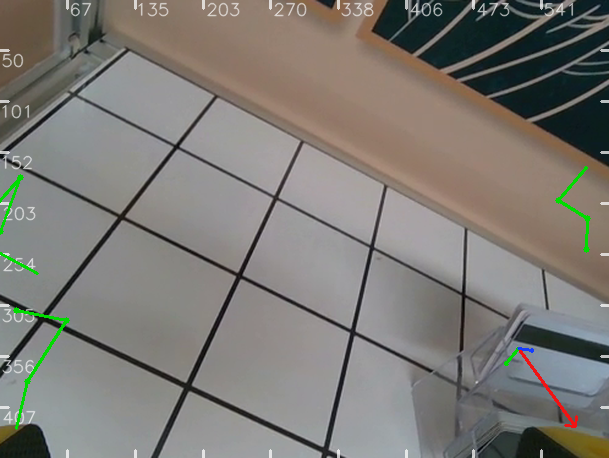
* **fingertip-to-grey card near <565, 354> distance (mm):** 278
